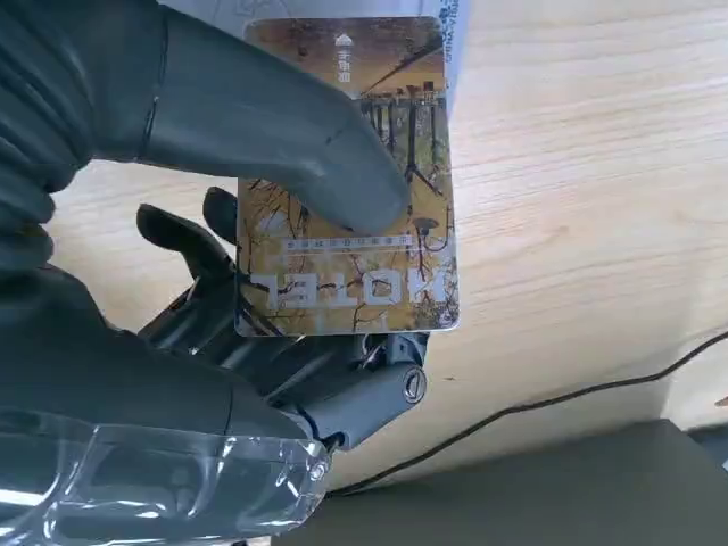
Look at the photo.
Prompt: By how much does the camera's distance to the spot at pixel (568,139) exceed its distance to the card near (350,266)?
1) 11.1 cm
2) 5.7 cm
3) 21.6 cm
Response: 1)

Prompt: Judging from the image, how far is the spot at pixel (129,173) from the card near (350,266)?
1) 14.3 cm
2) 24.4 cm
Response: 1)

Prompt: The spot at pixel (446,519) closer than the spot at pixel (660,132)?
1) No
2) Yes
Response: 1)

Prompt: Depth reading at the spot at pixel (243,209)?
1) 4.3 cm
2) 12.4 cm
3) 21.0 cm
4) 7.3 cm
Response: 2)

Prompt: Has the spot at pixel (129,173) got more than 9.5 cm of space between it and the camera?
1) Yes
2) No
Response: 1)

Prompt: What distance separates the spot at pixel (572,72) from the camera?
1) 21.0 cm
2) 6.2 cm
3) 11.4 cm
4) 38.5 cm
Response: 1)

